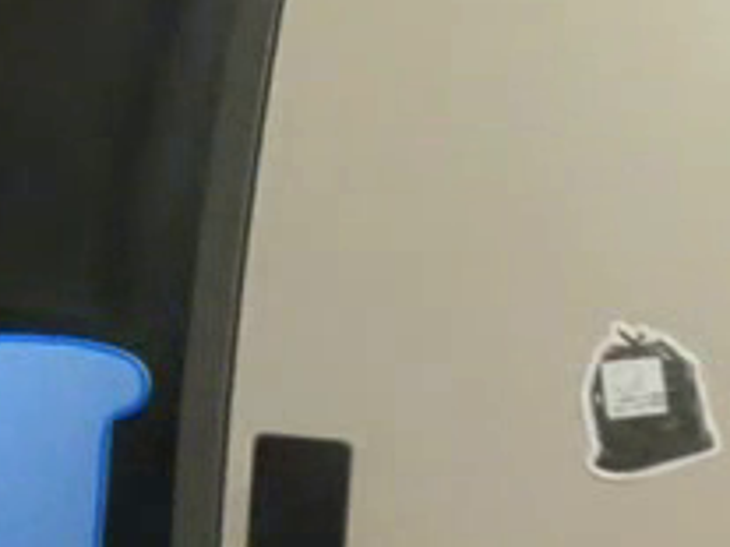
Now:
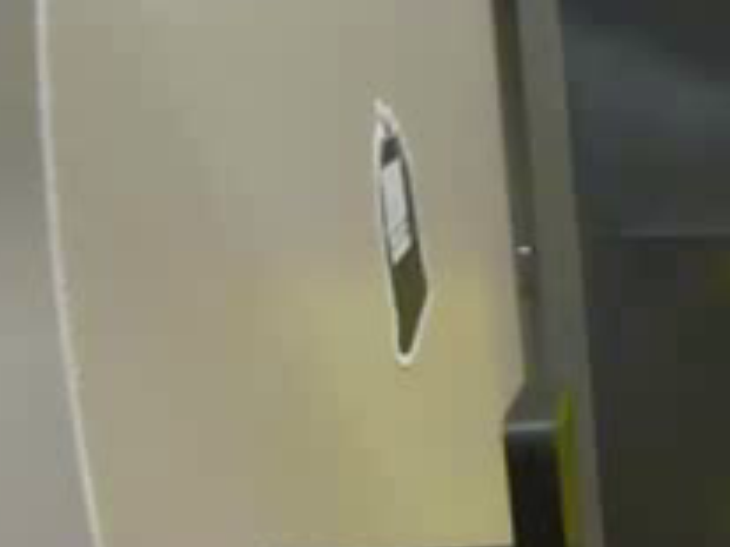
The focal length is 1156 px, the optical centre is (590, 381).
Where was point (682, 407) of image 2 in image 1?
out of view
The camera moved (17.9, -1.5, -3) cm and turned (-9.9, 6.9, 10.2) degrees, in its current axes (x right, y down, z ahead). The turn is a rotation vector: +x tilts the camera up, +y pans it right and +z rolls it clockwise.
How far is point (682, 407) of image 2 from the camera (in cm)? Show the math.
In image 1: out of view, so can't triangulate
Depth by eye ≈ 94.3 cm
